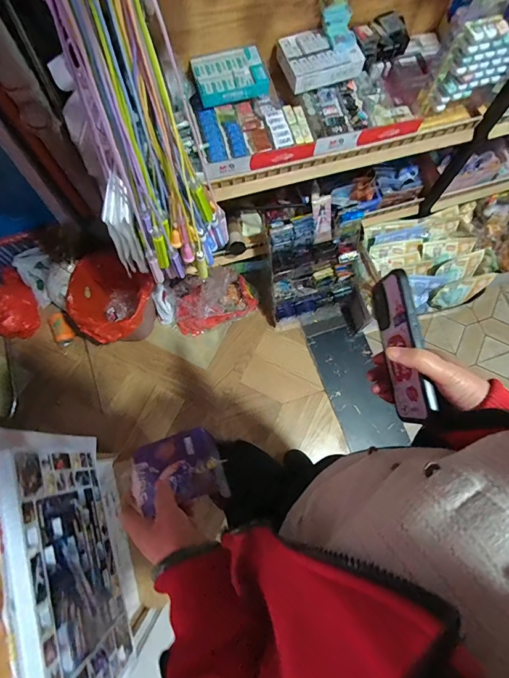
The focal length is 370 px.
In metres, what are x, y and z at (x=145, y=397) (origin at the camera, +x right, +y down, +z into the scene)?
(-0.385, 0.208, 1.300)

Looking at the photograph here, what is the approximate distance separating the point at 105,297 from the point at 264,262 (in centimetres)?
55.6

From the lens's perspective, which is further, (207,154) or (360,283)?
(360,283)

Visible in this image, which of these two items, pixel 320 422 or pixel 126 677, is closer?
pixel 126 677

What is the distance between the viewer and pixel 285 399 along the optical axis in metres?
1.33

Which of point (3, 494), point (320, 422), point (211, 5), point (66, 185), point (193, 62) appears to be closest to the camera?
point (3, 494)

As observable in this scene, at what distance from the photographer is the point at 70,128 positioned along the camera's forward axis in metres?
0.92

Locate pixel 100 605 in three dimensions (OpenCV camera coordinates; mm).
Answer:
(-283, 489, 667)

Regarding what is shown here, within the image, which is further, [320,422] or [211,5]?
[320,422]

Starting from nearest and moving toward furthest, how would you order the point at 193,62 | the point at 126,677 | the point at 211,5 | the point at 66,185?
the point at 126,677 < the point at 211,5 < the point at 193,62 < the point at 66,185

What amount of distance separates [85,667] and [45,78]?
1182 millimetres

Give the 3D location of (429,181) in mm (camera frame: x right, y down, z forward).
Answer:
(568, -509, 1228)

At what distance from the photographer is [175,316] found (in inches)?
53.23

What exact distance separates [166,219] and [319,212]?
1.610 ft

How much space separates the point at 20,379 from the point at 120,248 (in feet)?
2.62

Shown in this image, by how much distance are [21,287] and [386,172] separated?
4.297 feet

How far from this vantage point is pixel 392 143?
3.127ft

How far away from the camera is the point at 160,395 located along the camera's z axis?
1304 millimetres

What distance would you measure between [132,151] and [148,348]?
0.81m

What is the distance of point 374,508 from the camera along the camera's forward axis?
252 millimetres

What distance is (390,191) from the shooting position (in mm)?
1198

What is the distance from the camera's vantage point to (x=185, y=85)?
0.90 metres

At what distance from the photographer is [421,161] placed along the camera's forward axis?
1.17 meters
